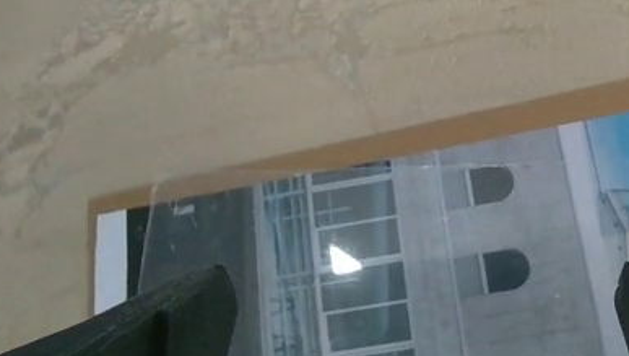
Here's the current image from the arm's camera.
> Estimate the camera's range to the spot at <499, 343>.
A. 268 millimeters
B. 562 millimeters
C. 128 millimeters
A
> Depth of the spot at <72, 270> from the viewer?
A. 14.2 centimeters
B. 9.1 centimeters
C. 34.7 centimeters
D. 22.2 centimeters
C
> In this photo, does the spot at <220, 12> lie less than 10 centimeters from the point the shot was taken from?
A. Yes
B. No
B
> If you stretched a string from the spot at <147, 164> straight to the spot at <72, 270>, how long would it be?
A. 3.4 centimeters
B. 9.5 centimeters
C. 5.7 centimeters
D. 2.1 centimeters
C
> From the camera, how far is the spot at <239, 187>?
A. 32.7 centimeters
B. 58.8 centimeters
A
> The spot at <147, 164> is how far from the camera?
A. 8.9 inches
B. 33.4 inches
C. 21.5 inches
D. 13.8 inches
D
